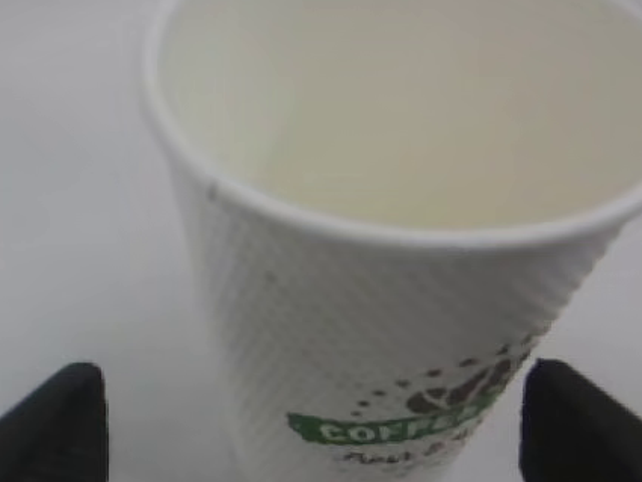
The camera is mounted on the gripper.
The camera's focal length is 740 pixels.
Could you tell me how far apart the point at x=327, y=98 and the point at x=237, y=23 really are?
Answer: 1.2 inches
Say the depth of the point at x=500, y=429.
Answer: The depth is 8.2 inches.
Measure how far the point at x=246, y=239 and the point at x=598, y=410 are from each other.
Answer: Close to 1.9 inches.
